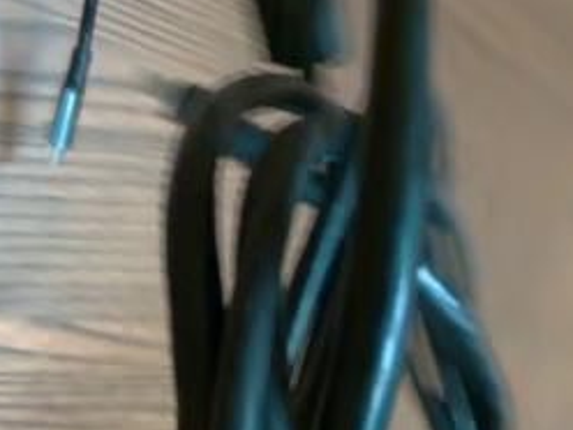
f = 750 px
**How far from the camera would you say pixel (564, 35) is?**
About 60.8 cm

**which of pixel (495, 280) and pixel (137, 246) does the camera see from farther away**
Pixel (495, 280)

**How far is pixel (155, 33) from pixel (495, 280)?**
About 35.0 cm

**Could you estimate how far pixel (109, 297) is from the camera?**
About 32.9 cm

